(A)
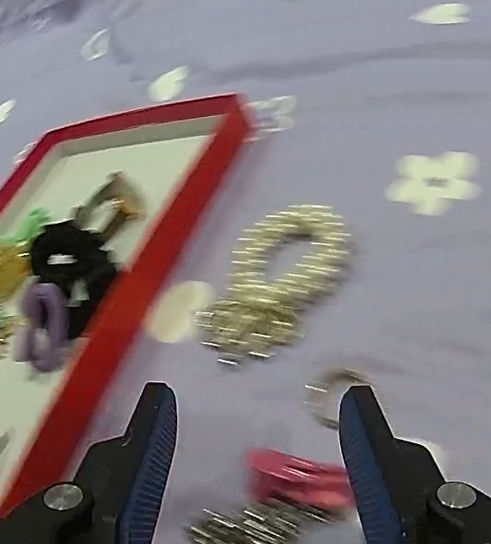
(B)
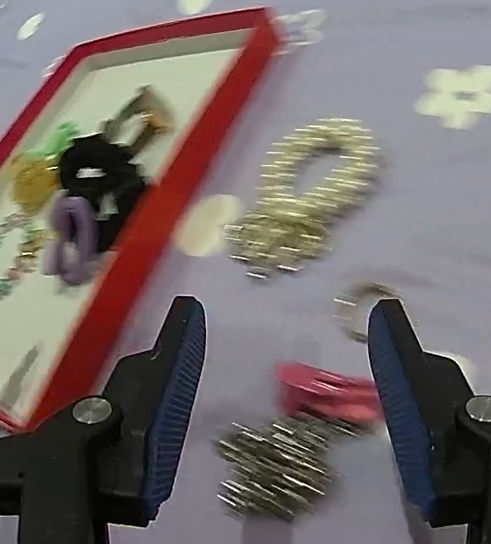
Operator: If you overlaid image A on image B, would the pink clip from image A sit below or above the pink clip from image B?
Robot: below
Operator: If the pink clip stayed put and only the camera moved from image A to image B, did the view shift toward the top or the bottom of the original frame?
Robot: the bottom
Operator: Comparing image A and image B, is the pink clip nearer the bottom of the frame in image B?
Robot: no
